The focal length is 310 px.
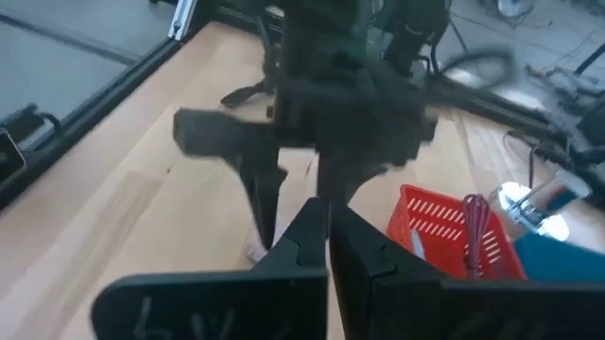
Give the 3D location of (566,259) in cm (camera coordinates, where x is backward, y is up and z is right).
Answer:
(-31.5, -9.3, 27.5)

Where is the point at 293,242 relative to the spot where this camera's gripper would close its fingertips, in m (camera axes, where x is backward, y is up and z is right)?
(0.037, 0.001, -0.012)

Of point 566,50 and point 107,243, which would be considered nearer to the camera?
point 107,243

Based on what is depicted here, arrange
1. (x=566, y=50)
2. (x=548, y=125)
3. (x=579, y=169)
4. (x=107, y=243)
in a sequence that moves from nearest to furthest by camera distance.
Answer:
(x=107, y=243)
(x=579, y=169)
(x=548, y=125)
(x=566, y=50)

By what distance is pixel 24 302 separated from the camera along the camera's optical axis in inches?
8.07

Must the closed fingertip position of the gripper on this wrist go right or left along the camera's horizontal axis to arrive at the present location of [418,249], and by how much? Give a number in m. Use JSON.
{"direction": "right", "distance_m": 0.104}

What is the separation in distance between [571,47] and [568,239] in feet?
15.40

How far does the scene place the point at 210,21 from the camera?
0.55 m

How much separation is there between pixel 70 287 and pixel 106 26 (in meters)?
2.21

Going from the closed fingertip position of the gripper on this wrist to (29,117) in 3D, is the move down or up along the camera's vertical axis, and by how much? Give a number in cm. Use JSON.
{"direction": "up", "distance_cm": 6.4}

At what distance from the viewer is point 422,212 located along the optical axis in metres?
0.32

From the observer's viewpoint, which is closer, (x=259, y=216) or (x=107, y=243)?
(x=259, y=216)

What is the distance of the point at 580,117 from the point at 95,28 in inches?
168.52

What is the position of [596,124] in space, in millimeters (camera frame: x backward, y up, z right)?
(-2816, 421, 2737)

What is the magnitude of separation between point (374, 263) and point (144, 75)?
423 millimetres

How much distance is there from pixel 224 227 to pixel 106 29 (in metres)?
2.16

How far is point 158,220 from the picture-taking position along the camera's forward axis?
27.1cm

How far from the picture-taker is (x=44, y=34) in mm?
1674

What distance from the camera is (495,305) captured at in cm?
3.6

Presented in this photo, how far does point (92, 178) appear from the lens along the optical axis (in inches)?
11.04

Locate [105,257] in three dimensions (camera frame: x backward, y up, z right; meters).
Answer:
(-0.238, -0.069, -0.154)

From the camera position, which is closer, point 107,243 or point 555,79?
point 107,243

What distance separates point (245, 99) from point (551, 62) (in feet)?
14.86

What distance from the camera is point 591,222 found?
456 mm

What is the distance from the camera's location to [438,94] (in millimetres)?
577

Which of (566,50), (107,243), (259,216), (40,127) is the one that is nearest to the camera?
(259,216)

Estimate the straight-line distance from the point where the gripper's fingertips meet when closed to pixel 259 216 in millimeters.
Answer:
120
